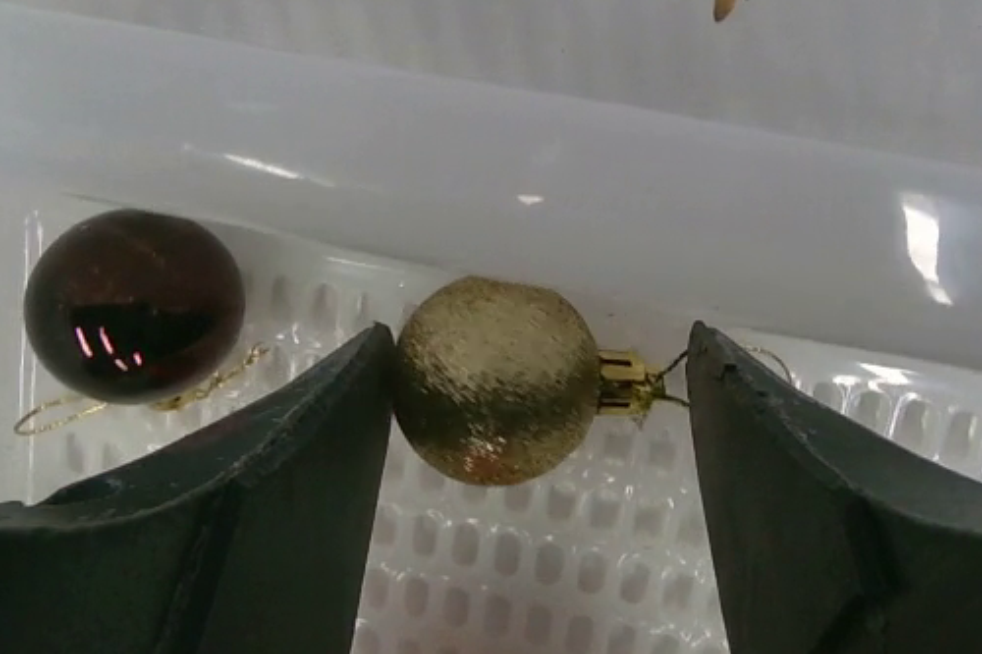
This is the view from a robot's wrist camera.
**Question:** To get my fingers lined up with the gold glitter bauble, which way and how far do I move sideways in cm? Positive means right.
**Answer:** -0.7

